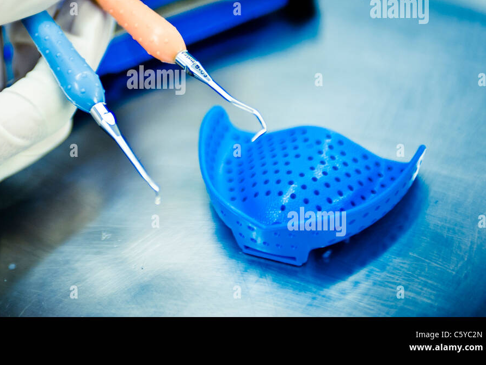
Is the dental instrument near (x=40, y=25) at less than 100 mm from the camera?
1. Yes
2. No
2
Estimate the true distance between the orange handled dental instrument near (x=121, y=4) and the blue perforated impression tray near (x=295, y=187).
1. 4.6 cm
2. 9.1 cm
2
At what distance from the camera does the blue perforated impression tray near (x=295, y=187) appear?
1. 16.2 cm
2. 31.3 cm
2
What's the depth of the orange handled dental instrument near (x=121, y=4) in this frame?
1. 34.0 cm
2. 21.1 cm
1
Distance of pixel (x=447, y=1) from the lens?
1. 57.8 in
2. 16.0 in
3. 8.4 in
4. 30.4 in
2
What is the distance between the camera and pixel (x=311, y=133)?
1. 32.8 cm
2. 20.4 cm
1
